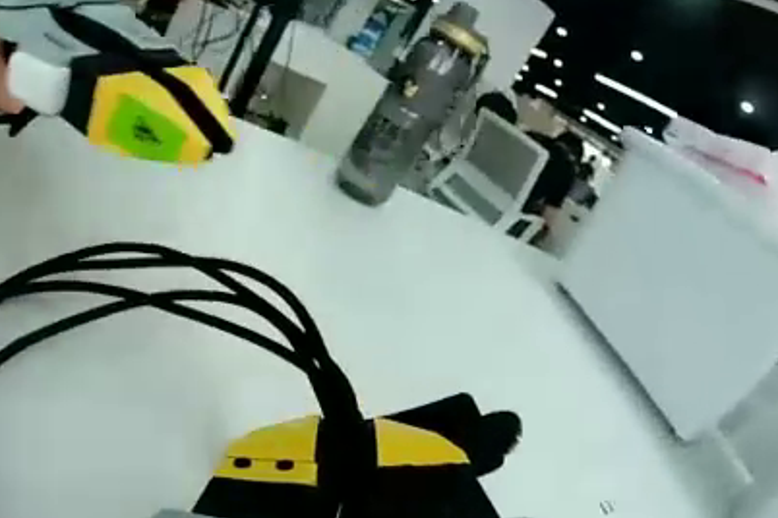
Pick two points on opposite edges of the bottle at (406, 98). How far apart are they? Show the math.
Actual size ≈ 6.9 cm
Edges: (387, 84), (441, 123)
Size in pixels = √((441 − 387)² + (123 − 84)²) = 67 px
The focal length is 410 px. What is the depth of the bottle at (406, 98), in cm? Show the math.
Distance = focal length × actual size ÷ size in pixels = 410 × 6.9 ÷ 67 = 42.2 cm
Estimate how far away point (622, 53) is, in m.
3.959
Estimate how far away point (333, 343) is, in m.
0.235
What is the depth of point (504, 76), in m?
4.593
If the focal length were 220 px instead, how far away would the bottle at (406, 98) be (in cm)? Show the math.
Distance = focal length × actual size ÷ size in pixels = 220 × 6.9 ÷ 67 = 22.7 cm
